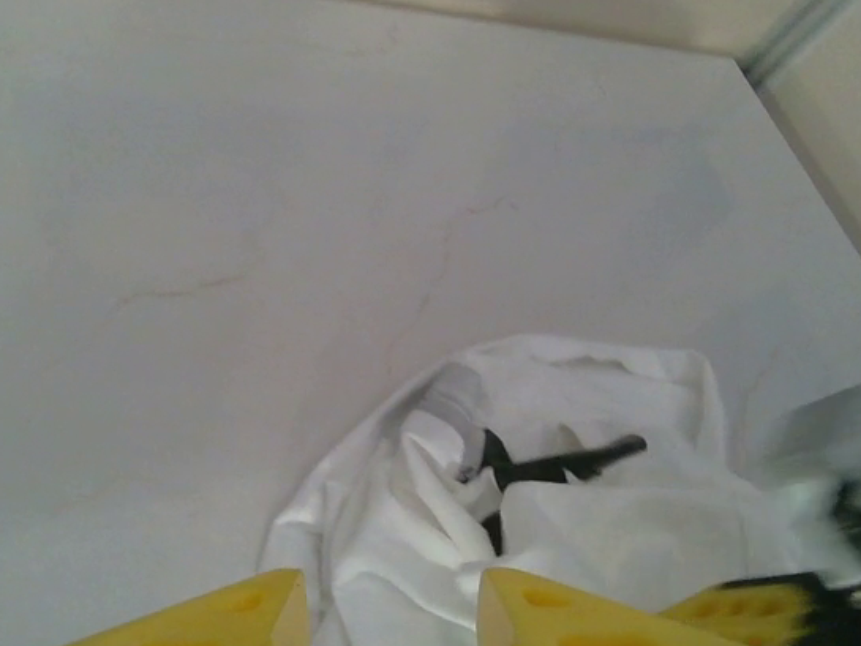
From the camera's view, if the gripper moved a little leftward, would the space between it and the thin dark strip located at [564, 458] get smaller or larger?
Larger.

Turning the camera which way, right or left, would fail to move the thin dark strip located at [564, 458] toward the centre of the frame?
Left.

